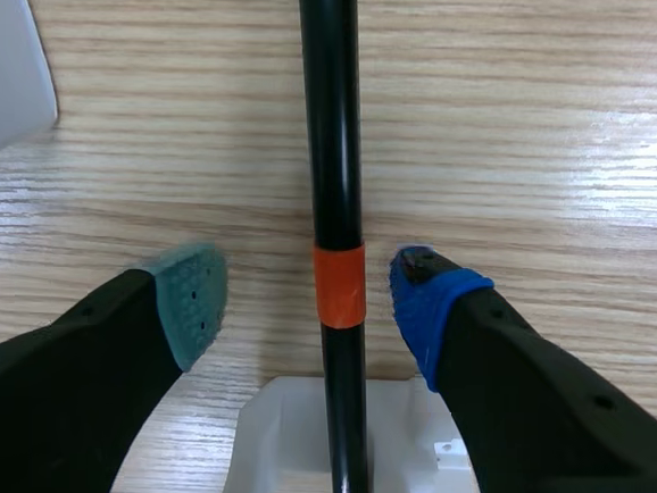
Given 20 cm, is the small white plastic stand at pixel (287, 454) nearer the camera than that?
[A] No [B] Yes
B
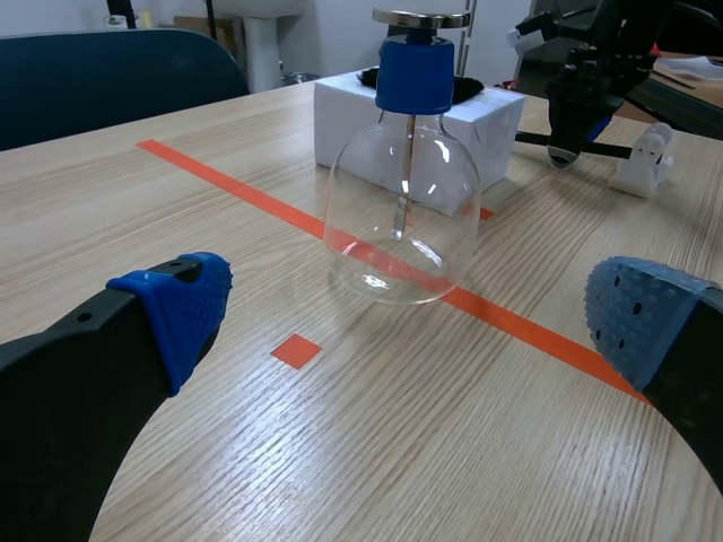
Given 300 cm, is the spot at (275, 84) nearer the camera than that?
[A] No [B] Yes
B
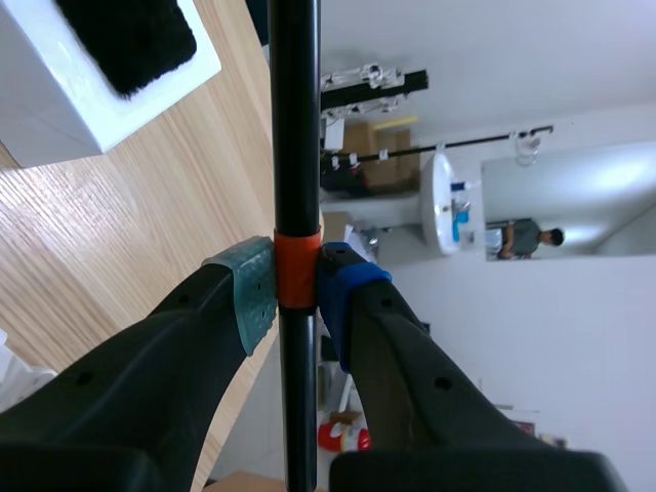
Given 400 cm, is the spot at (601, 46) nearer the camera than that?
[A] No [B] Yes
B
